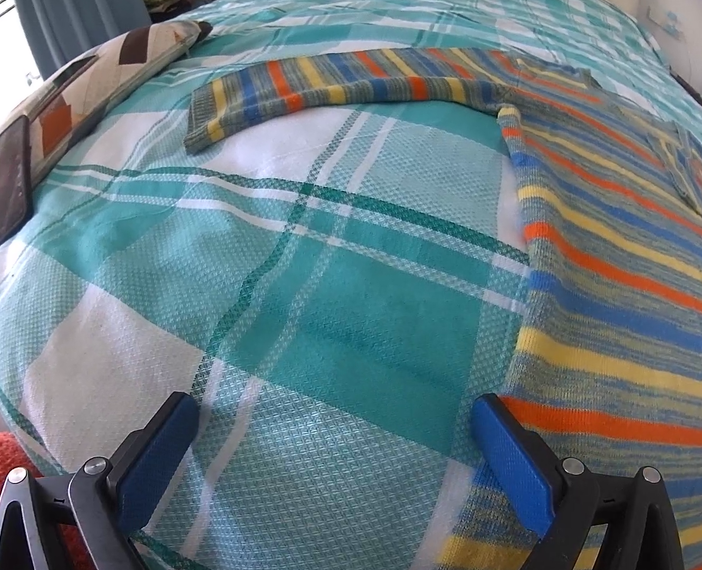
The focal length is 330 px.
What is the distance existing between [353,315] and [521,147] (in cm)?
14.6

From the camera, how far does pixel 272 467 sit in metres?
0.08

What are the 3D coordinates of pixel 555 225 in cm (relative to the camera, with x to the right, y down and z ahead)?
(9.9, -3.0, 13.3)

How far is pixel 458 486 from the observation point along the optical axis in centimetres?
7.9

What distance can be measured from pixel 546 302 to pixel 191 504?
0.470ft

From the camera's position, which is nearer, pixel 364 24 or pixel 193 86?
pixel 193 86

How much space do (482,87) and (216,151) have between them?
0.19 m

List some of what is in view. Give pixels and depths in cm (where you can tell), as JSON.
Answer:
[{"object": "plaid bedspread", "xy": [243, 281], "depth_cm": 12.3}, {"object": "striped sweater", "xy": [628, 291]}]

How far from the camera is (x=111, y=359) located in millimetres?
95

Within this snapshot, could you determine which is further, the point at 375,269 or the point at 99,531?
the point at 375,269

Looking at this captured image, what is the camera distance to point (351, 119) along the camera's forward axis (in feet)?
0.60

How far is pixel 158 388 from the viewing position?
9.0cm

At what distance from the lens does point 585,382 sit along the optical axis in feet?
0.32

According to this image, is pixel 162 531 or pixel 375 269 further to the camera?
pixel 375 269

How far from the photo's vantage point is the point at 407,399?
95 millimetres

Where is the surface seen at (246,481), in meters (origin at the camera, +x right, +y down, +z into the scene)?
(-0.030, 0.056, 0.077)

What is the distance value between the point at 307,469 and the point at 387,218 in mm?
105

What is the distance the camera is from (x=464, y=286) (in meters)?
0.12
